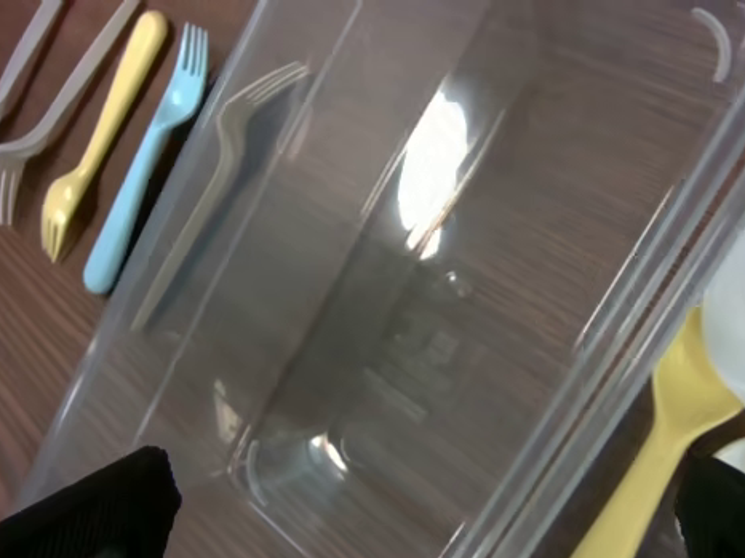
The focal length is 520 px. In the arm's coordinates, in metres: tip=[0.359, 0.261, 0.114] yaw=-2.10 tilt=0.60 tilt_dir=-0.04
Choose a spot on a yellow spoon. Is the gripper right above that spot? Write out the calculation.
Yellow spoon: pixel (670, 432)
Going straight down, the gripper lands at: (519, 399)
Error right in the picture ≈ 0.054 m
Error up in the picture ≈ -0.008 m
Picture right, in the arm's axes = (cos(yaw), sin(yaw)) = (cos(-2.10), sin(-2.10)) = (-0.505, -0.863)
Picture up, in the arm's axes = (-sin(yaw), cos(yaw)) = (0.863, -0.505)
Move = error right · picture right + error up · picture up = 0.054 · (-0.505, -0.863) + (-0.008) · (0.863, -0.505) = (-0.034, -0.043) m
New position = tip + move = (0.359, 0.261) + (-0.034, -0.043) = (0.325, 0.218) m
Length of the move = √((-0.034)² + (-0.043)²) = 0.055 m
Lined up (within 0.02 m)? 0.055 ≥ 0.02, so no
